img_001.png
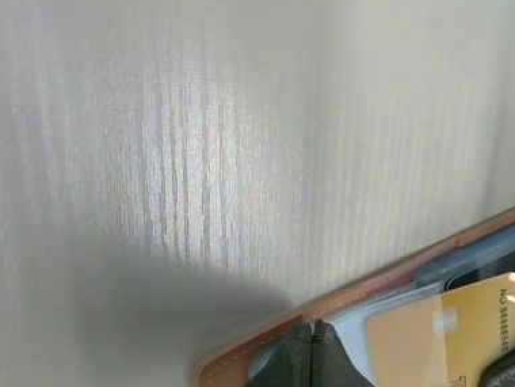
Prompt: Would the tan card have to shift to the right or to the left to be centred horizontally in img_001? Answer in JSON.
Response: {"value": "left"}

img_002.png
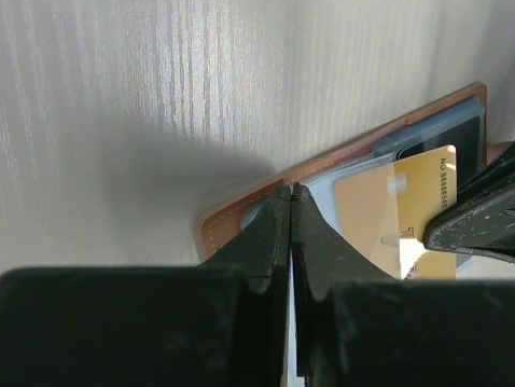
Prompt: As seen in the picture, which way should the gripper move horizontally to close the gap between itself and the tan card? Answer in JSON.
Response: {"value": "right"}

